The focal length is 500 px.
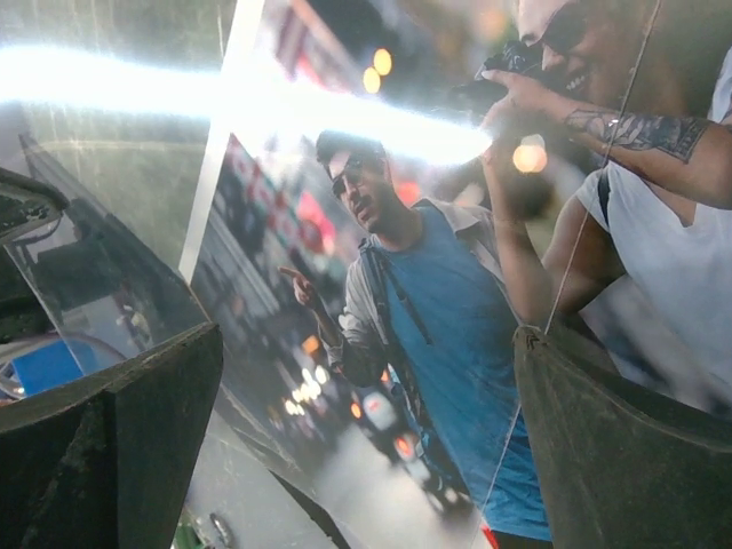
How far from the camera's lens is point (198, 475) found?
2.067 feet

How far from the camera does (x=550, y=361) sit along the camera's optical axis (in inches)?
4.39

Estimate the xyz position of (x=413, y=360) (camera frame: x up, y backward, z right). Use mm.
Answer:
(-38, -219, 21)

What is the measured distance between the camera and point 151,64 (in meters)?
0.32

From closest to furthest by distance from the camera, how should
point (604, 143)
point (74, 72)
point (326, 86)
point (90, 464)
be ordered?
point (90, 464), point (604, 143), point (326, 86), point (74, 72)

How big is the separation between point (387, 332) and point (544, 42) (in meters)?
0.14

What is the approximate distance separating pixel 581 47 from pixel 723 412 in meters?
0.10

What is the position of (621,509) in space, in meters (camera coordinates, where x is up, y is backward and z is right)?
(-0.038, -0.079, 0.042)

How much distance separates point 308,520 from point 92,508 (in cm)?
34.5

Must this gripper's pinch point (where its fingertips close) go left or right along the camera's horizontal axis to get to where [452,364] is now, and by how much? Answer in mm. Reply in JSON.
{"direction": "right", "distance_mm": 35}

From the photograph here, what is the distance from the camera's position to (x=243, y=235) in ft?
0.97

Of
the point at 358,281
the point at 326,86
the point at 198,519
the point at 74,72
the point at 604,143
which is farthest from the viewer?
the point at 198,519

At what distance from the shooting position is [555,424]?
0.358 ft

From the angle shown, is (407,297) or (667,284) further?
(407,297)

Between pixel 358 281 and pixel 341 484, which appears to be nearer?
pixel 358 281

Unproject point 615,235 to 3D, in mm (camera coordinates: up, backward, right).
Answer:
(11, -133, 68)

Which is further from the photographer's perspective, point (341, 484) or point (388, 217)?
point (341, 484)

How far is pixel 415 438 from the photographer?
0.24 meters

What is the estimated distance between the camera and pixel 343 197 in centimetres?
21.4

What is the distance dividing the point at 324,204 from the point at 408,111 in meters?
0.07

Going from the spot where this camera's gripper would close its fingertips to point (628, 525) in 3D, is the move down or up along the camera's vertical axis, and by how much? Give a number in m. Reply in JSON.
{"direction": "down", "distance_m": 0.022}

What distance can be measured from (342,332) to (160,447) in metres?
0.15

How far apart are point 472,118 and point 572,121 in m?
0.03

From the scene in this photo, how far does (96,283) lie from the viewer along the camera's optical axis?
48.7cm

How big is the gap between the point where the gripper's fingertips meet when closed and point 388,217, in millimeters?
64

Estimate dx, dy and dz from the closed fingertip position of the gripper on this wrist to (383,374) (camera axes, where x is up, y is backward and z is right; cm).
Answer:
(-3.0, -8.9, 0.9)

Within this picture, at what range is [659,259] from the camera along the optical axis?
0.13m
